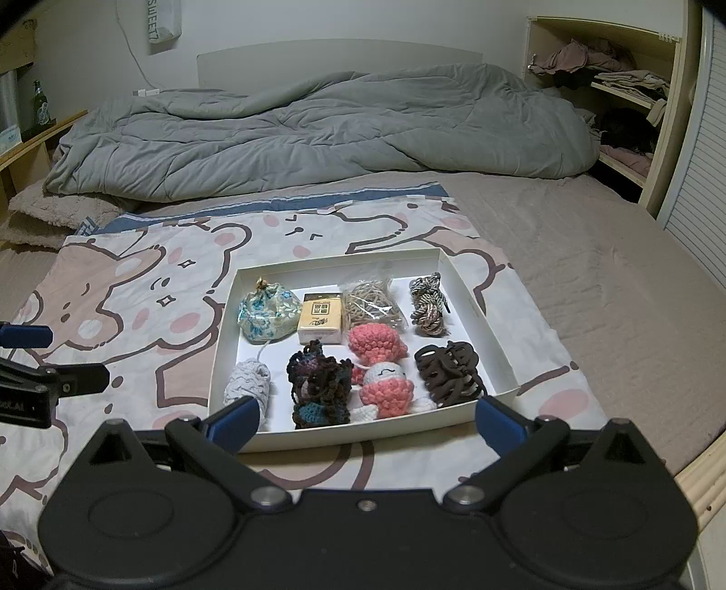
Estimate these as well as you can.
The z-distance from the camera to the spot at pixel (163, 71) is 35.4 in.
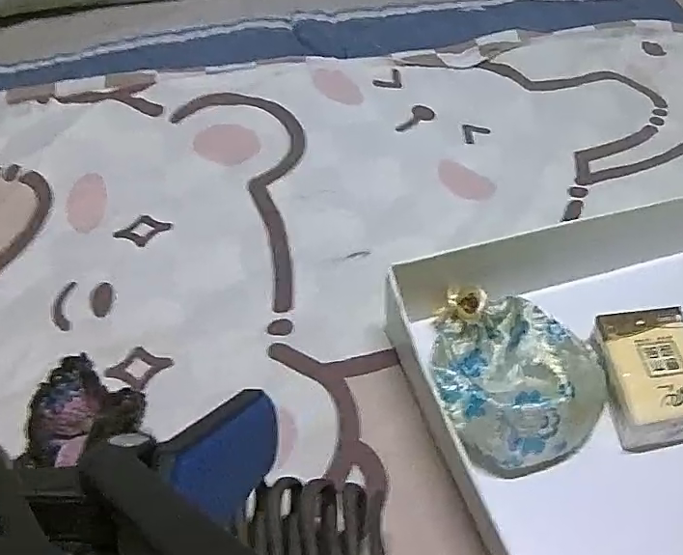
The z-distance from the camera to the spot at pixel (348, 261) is 17.3 in.
